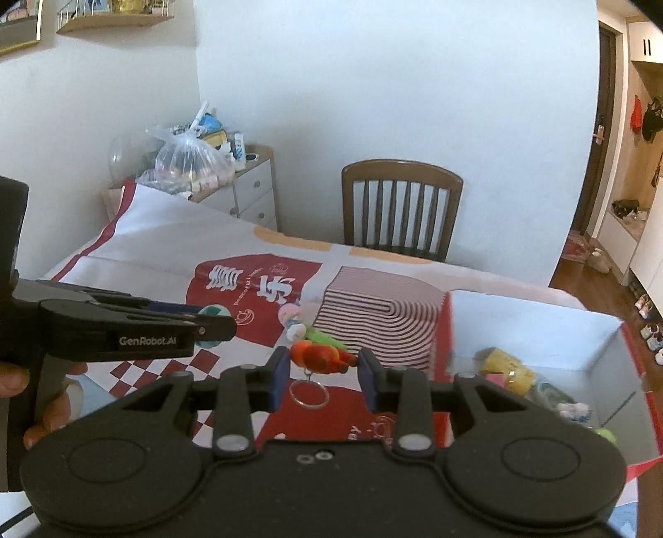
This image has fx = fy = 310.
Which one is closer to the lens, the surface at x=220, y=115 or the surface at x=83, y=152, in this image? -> the surface at x=83, y=152
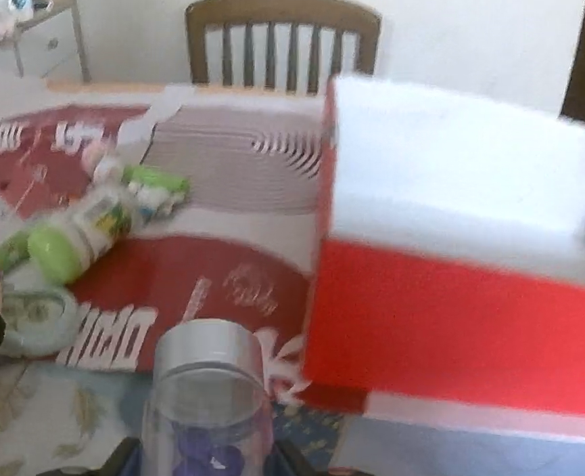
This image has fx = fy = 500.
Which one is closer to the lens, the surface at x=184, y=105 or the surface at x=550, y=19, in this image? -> the surface at x=184, y=105
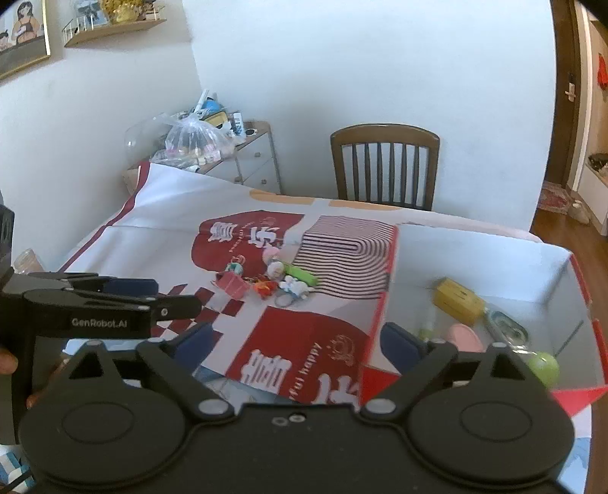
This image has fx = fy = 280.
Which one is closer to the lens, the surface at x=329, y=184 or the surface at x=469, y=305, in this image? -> the surface at x=469, y=305
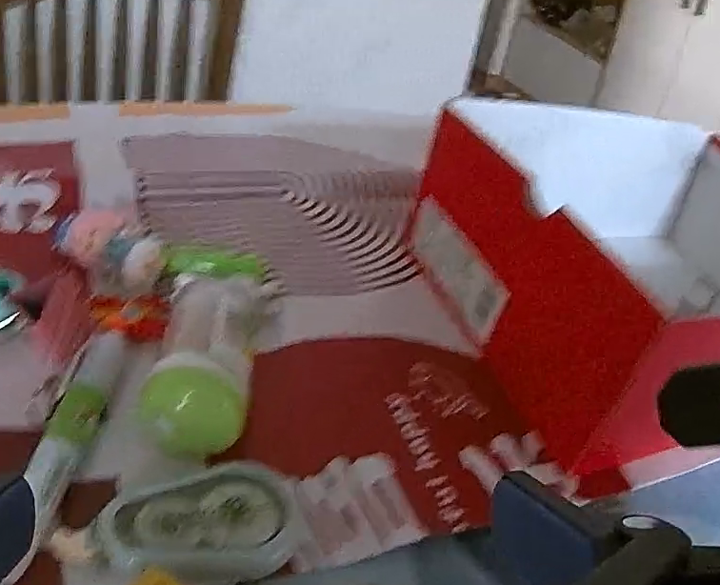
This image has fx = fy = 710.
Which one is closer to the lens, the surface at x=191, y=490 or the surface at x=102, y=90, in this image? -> the surface at x=191, y=490
